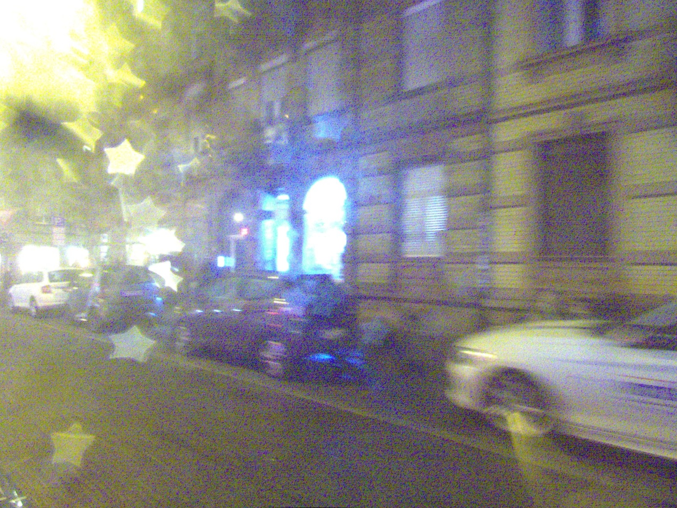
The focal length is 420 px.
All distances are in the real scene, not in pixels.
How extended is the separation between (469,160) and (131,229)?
15159 millimetres

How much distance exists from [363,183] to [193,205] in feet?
24.8

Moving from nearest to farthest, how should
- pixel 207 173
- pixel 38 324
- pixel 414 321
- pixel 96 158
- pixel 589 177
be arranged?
pixel 589 177
pixel 414 321
pixel 38 324
pixel 207 173
pixel 96 158

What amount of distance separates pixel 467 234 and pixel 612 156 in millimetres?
2770

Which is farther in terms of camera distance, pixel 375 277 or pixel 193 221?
pixel 193 221

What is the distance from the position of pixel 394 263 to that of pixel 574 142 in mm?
4225

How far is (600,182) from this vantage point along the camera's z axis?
758 cm

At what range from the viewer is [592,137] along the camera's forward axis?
7648 mm

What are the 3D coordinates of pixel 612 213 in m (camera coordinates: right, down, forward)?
(4.69, -0.66, 7.47)

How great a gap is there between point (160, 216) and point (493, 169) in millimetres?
12982

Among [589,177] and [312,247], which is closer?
[589,177]

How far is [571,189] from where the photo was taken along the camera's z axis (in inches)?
309

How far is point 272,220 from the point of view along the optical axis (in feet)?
43.3

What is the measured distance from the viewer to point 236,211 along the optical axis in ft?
48.5

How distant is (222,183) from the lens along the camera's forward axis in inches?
546

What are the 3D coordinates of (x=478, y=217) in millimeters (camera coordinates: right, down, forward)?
(2810, -715, 8672)

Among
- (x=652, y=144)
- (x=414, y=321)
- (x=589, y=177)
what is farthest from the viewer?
(x=414, y=321)

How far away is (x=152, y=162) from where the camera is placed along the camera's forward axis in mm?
16971

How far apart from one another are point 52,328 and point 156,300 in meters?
2.73

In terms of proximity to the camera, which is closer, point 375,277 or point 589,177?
point 589,177

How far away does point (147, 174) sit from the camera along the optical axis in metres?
17.3

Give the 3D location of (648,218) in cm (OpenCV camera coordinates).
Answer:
(497, -55, 704)

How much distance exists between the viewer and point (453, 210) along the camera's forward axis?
903cm
